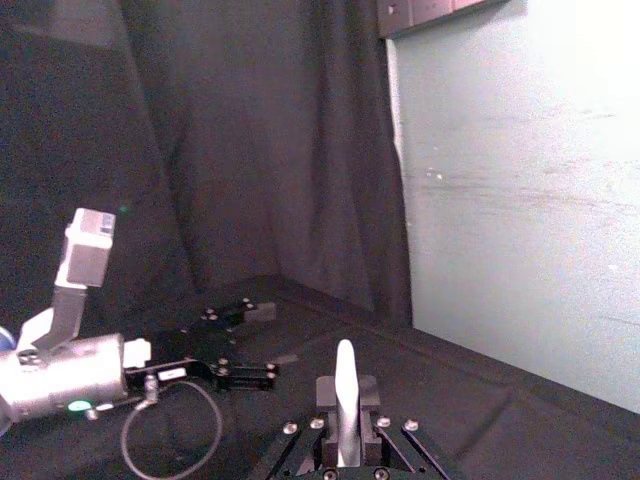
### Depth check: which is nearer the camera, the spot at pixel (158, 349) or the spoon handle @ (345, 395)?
the spoon handle @ (345, 395)

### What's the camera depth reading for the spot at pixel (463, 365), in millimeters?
487 mm

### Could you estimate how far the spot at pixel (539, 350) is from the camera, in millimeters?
769 mm

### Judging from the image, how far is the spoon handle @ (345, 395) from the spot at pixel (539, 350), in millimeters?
772 mm

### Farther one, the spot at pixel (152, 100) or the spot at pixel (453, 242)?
the spot at pixel (453, 242)

